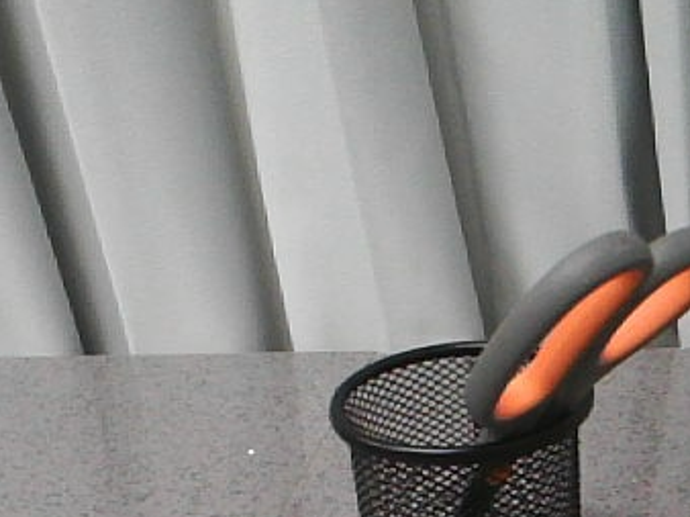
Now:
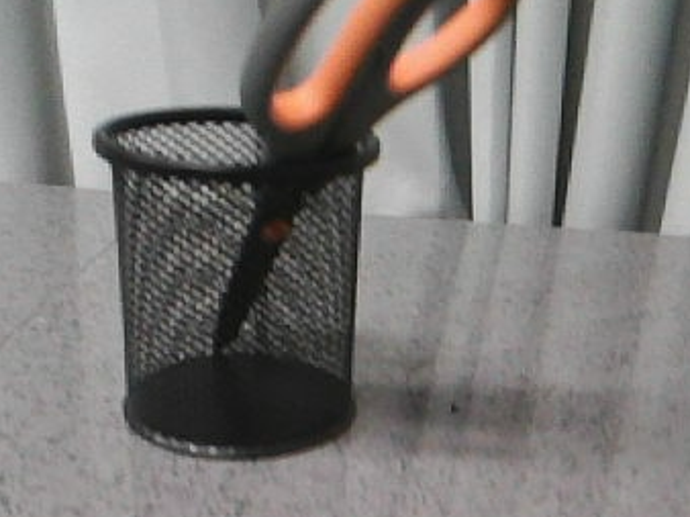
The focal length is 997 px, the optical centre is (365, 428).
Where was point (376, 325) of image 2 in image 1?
[597, 502]
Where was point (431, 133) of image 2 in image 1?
hidden
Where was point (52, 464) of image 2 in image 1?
out of view
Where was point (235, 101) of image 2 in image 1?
[434, 257]
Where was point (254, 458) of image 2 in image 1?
out of view
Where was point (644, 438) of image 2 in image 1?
out of view
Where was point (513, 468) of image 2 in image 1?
out of view
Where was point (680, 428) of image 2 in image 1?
out of view
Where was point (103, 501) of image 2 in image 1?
out of view
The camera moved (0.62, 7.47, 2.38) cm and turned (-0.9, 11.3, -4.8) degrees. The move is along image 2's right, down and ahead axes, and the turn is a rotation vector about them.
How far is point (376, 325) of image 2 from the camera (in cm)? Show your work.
Same point in image 1: (597, 502)
Lens distortion: small
With the camera's turn undone = (597, 502) rotated by (0.9, -11.3, 4.8) degrees = (390, 495)
Disparity in y = 495 - 325 = 170 px
Pixels from centre = 495 - 428 = 67 px
Depth = (focal length * move down - pixels from centre * move ahead) / disparity = (997 * 7.47 - 67 * 2.38) / 170 = (7447.59 - 159.46) / 170 = 7288.13 / 170 = 42.9 cm
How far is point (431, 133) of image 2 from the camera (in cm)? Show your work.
Same point in image 1: hidden, so can't triangulate
Depth ≈ 60.7 cm
